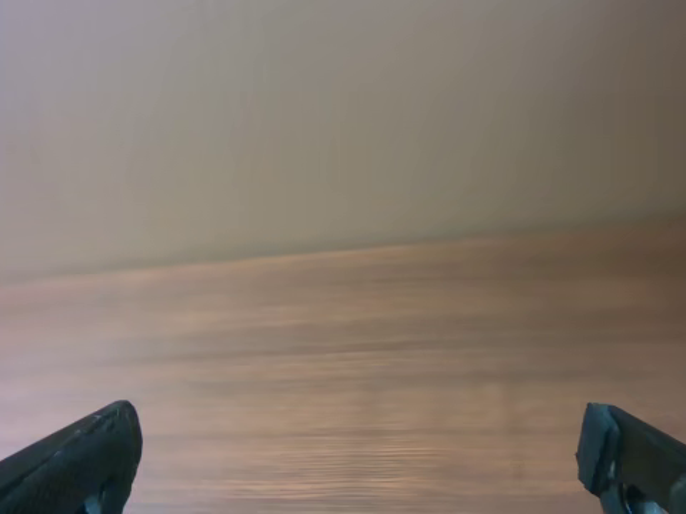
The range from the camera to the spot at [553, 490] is 27.0 cm.
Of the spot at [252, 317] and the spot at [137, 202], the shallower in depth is the spot at [252, 317].
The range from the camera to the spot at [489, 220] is 60.5 cm.
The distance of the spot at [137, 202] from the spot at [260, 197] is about 17.5 cm.
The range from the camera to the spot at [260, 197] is 62.9 cm.
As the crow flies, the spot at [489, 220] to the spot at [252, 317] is 32.8 cm.
